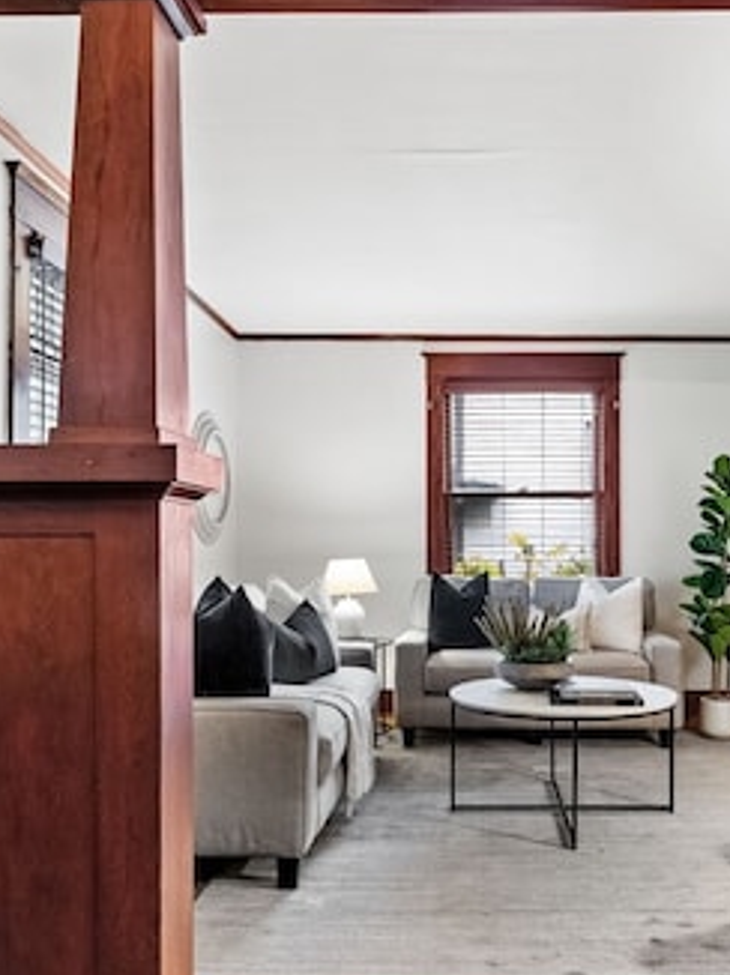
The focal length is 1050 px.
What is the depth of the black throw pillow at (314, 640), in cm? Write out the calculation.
Opposite edges: (300, 601), (323, 676)
Actual size ≈ 35.6 cm
Apparent size = sqrt((323 - 300)^2 + (676 - 601)^2) = 78 px
Depth = focal length * actual size / apparent size = 1050 * 35.6 / 78 = 479.2 cm
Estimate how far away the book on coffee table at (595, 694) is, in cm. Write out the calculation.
Opposite edges: (548, 691), (640, 694)
Actual size ≈ 38.5 cm
Apparent size = sqrt((640 - 548)^2 + (694 - 691)^2) = 92 px
Depth = focal length * actual size / apparent size = 1050 * 38.5 / 92 = 439.4 cm
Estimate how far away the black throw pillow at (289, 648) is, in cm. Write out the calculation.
Opposite edges: (286, 623), (286, 684)
Actual size ≈ 25.6 cm
Apparent size = 684 - 623 = 61 px
Depth = focal length * actual size / apparent size = 1050 * 25.6 / 61 = 440.7 cm
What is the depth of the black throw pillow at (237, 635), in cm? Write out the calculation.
Opposite edges: (236, 587), (236, 698)
Actual size ≈ 37.4 cm
Apparent size = 698 - 587 = 111 px
Depth = focal length * actual size / apparent size = 1050 * 37.4 / 111 = 353.8 cm
